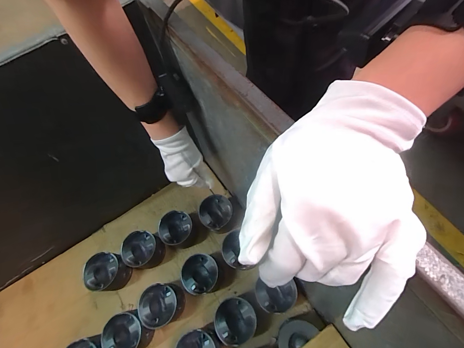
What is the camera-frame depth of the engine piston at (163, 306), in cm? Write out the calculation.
Edges: (137, 306), (184, 306)
Actual span across the view ~ 11.1 cm
Span in pixels = 184 - 137 = 47 px
Focal length ~ 230 px
Distance = focal length * actual span / span in pixels = 230 * 11.1 / 47 = 54.3 cm
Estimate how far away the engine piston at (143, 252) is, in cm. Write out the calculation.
Edges: (121, 249), (165, 249)
Actual span across the view ~ 11.6 cm
Span in pixels = 165 - 121 = 44 px
Distance = focal length * actual span / span in pixels = 230 * 11.6 / 44 = 60.6 cm
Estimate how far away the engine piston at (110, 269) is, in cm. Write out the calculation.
Edges: (82, 272), (132, 272)
Actual span across the view ~ 12.6 cm
Span in pixels = 132 - 82 = 50 px
Distance = focal length * actual span / span in pixels = 230 * 12.6 / 50 = 58.0 cm
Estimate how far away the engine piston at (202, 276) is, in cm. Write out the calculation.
Edges: (199, 253), (199, 295)
Actual span across the view ~ 10.1 cm
Span in pixels = 295 - 253 = 42 px
Distance = focal length * actual span / span in pixels = 230 * 10.1 / 42 = 55.3 cm
